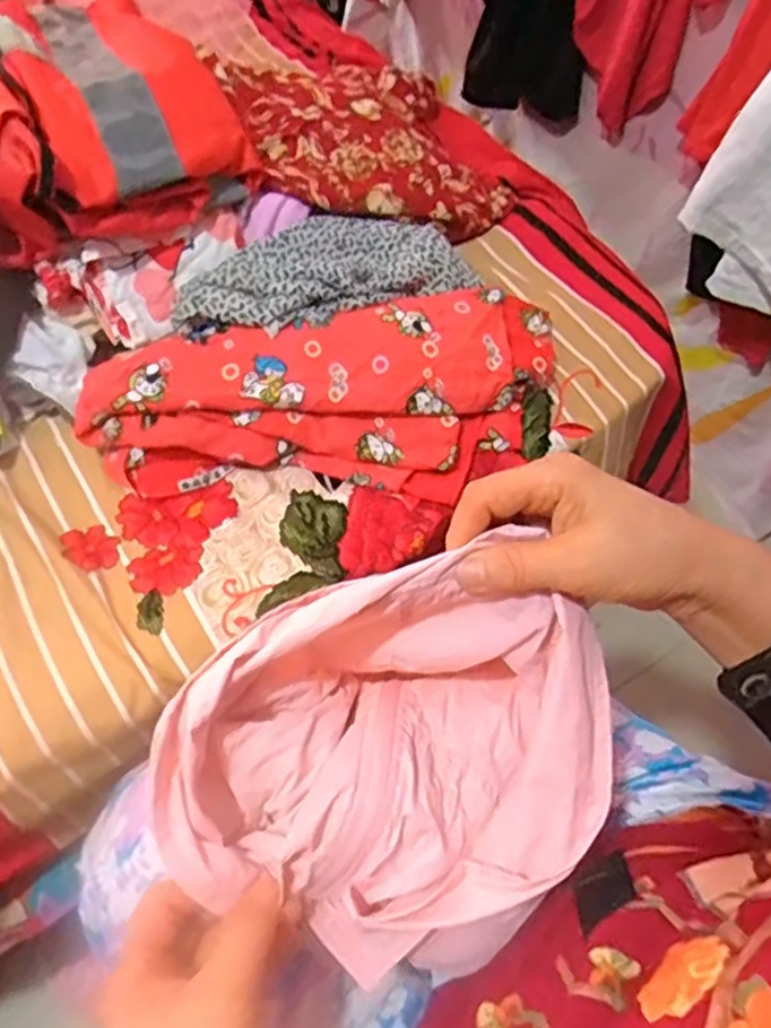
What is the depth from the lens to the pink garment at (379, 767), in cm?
35.2
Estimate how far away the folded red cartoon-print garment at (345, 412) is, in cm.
56.8
